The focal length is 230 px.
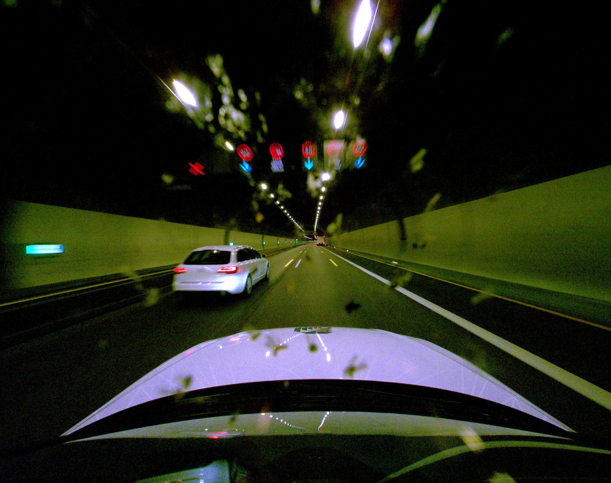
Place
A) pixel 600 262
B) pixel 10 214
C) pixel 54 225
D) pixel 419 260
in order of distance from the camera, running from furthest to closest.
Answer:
pixel 419 260 > pixel 54 225 > pixel 10 214 > pixel 600 262

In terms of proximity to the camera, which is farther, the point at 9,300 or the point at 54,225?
the point at 54,225

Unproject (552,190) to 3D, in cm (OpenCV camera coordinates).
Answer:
(667, -135, 627)

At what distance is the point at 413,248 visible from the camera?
15.0m

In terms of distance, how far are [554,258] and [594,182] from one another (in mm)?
2062

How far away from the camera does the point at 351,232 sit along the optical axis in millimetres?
37657

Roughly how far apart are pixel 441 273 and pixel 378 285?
153 inches

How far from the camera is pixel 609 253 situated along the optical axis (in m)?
5.16

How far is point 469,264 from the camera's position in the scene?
373 inches

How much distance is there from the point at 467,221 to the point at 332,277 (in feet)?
20.8

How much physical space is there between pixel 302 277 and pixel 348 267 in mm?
4299

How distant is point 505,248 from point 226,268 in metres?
9.10

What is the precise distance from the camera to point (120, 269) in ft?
38.7

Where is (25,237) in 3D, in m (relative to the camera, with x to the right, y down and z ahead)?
(-9.99, -0.10, 8.03)

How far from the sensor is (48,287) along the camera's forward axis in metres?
7.78

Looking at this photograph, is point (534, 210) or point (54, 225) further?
point (54, 225)

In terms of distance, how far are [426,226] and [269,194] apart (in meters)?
19.7

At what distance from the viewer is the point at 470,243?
31.9 feet

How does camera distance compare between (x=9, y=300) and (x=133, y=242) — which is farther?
(x=133, y=242)

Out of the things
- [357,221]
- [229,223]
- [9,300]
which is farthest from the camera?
[357,221]

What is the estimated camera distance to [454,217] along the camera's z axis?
10734mm

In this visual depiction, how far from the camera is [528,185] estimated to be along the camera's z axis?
6922mm

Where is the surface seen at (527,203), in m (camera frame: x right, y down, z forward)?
(6.74, -1.12, 7.07)
